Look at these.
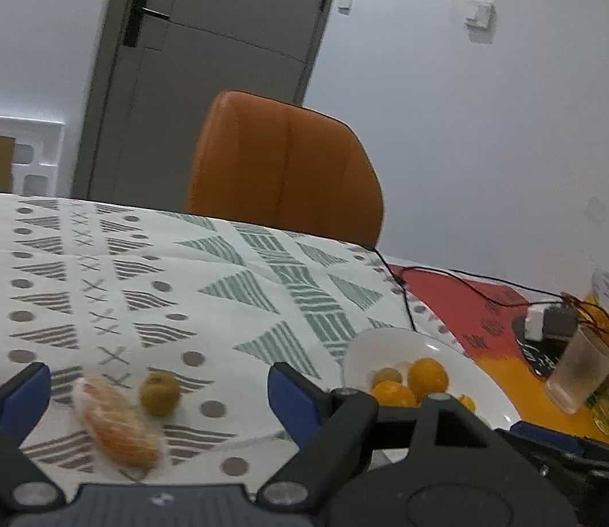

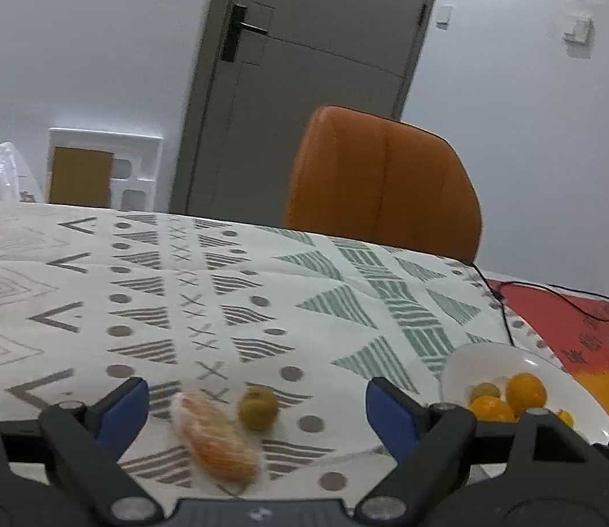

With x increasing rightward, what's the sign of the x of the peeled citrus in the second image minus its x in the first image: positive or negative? Positive
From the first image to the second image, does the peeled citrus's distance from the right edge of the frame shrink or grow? Shrink
